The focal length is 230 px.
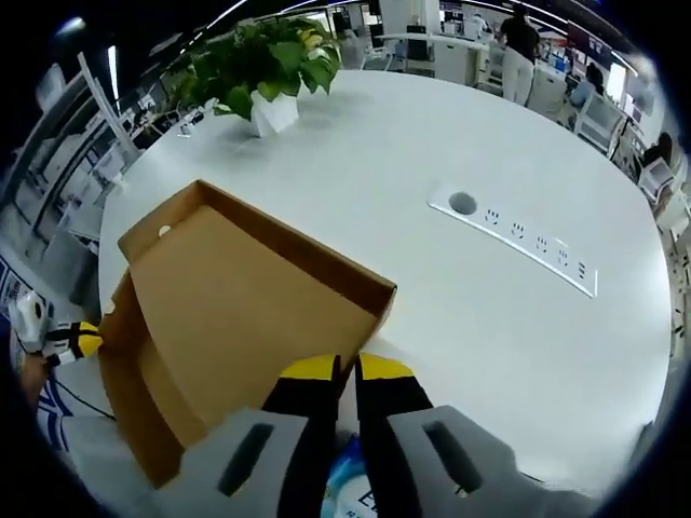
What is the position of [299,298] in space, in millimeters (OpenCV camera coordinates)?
(-37, 34, 176)

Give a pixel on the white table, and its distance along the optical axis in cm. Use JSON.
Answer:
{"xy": [433, 139], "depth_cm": 36.0}

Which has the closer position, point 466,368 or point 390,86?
point 466,368

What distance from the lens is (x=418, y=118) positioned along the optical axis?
1.341 ft

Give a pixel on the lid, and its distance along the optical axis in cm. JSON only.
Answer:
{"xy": [243, 291], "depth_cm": 18.0}

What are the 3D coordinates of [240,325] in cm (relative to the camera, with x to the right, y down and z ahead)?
(-8.4, 5.6, 16.0)

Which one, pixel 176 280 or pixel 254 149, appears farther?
pixel 254 149

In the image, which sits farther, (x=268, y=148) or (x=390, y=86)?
(x=390, y=86)

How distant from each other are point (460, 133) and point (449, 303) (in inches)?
13.77

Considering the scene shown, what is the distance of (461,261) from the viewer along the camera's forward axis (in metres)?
0.235

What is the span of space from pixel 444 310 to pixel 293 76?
0.453 meters

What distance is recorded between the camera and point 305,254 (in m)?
0.181

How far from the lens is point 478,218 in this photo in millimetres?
260

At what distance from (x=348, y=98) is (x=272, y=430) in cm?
66.7

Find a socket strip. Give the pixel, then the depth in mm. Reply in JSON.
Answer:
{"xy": [524, 240], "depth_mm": 231}

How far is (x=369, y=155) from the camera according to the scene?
1.166 feet

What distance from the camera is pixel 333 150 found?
1.247 ft

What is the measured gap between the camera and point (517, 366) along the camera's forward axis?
163 mm

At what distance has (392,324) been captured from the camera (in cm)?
21.5

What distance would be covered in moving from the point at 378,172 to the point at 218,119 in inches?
30.57
